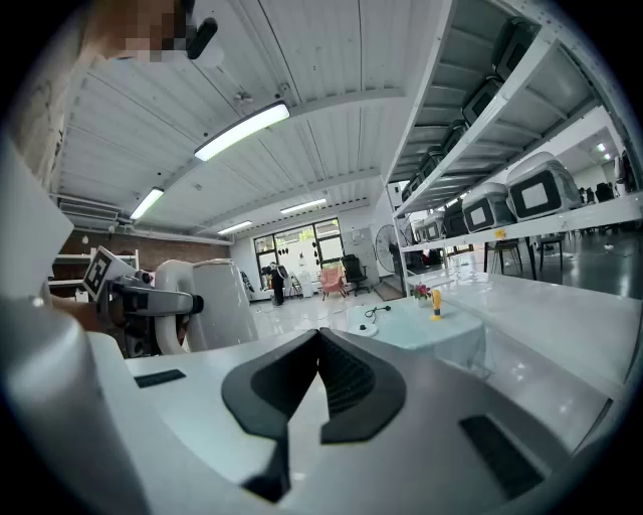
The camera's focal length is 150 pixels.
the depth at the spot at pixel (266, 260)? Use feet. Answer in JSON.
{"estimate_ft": 16.4}
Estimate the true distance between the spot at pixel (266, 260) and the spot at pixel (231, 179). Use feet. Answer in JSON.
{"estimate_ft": 9.8}
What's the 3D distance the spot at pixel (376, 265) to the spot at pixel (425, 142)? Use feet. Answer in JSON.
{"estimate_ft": 12.8}
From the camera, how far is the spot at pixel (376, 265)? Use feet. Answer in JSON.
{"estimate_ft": 15.0}
